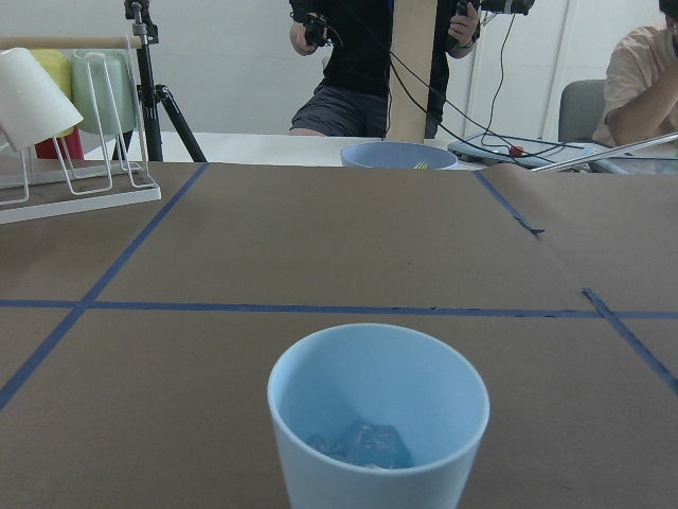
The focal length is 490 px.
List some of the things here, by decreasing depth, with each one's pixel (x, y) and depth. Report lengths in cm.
1. gray chair: [582, 102]; 173.1 cm
2. light blue cup: [376, 154]; 89.3 cm
3. black tripod: [149, 94]; 82.7 cm
4. white cup rack: [31, 187]; 57.8 cm
5. yellow cup: [56, 64]; 51.9 cm
6. white cup: [34, 108]; 47.9 cm
7. light blue cup: [332, 379]; 20.9 cm

